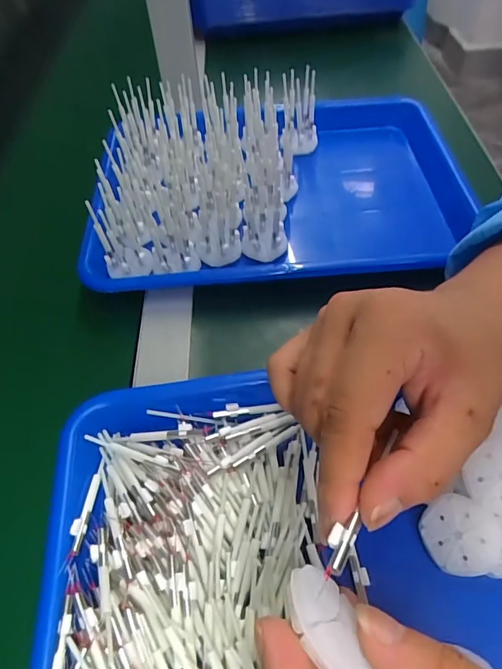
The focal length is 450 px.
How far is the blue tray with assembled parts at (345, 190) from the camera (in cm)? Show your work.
Edge pixels: (83, 234), (476, 205)
True size ≈ 35.3 cm
Apparent size = √((476 − 83)² + (234 − 205)²) = 394 px
Depth = focal length × true size / apparent size = 450 × 35.3 / 394 = 40.3 cm
